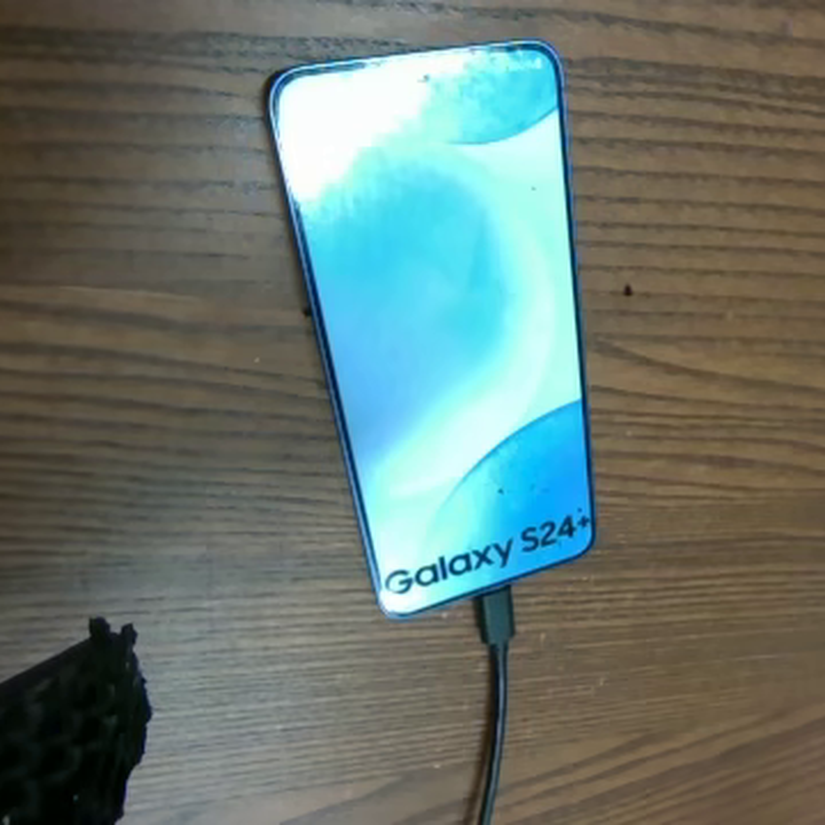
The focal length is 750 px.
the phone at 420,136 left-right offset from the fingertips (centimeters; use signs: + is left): +2.0
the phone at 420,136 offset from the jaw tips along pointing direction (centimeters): 12.7
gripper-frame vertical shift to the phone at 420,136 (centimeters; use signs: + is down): -5.3
